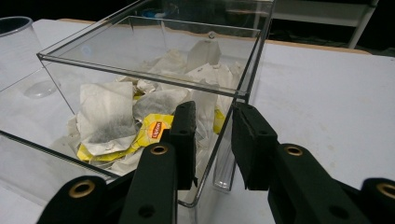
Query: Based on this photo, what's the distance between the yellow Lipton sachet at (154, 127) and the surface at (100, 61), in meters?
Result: 0.095 m.
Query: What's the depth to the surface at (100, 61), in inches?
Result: 7.7 in.
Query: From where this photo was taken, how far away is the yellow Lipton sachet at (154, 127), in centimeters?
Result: 15.4 cm.
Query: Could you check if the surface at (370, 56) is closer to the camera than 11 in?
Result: No.
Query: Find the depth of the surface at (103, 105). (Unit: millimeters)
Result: 159 mm.
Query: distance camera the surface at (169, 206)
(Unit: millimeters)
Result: 48 mm.
